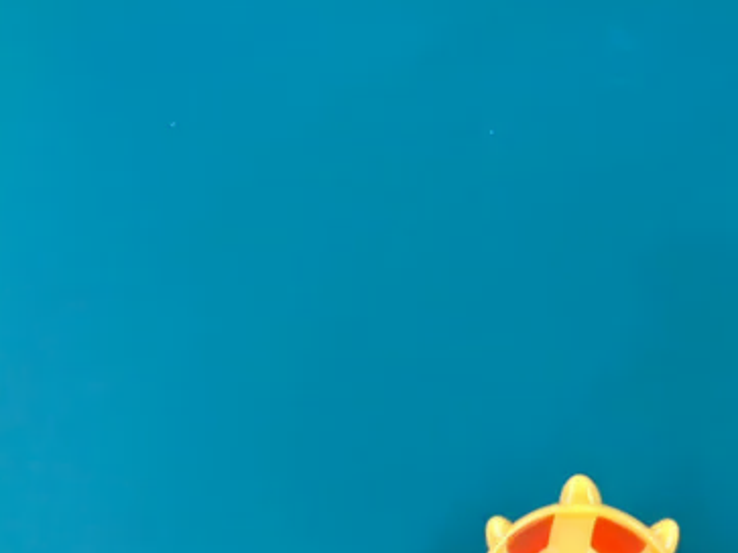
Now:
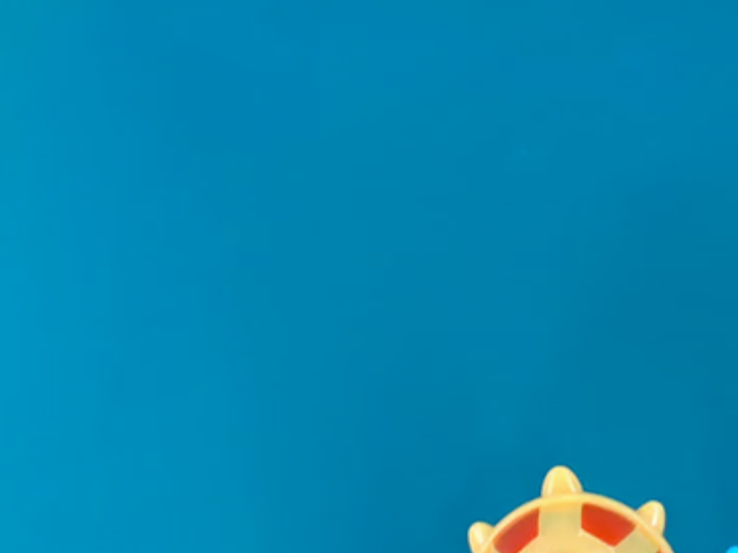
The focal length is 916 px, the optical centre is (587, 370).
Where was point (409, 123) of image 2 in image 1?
[426, 119]
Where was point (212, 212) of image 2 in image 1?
[204, 213]
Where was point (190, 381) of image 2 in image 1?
[159, 393]
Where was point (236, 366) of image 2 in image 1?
[214, 376]
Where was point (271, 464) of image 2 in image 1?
[243, 487]
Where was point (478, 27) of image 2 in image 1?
[504, 25]
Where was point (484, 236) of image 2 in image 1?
[504, 232]
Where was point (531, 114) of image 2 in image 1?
[559, 107]
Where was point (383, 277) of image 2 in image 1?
[387, 277]
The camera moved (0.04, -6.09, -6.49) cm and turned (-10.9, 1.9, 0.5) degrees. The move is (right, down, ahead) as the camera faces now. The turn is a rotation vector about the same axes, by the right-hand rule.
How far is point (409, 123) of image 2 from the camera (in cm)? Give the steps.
In image 1: (426, 119)
Lens distortion: small
Corrected for the turn = (426, 119) rotated by (10.9, -1.9, -0.5) degrees = (378, -82)
Shift in y = -82 - 123 = -205 px
Pixels from centre = -82 - 370 = -452 px
Depth = (focal length · move down - pixels from centre · move ahead) / shift = (916 · (-6.09) - (-452) · (-6.49)) / (-205) = (-5578.44 - 2933.48) / (-205) = -8511.92 / (-205) = 41.5 cm
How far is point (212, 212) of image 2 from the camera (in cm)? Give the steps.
In image 1: (204, 213)
Lens distortion: small
Corrected for the turn = (204, 213) rotated by (10.9, -1.9, -0.5) degrees = (144, 25)
Shift in y = 25 - 212 = -187 px
Pixels from centre = 25 - 370 = -345 px
Depth = (focal length · move down - pixels from centre · move ahead) / shift = (916 · (-6.09) - (-345) · (-6.49)) / (-187) = (-5578.44 - 2239.05) / (-187) = -7817.49 / (-187) = 41.8 cm
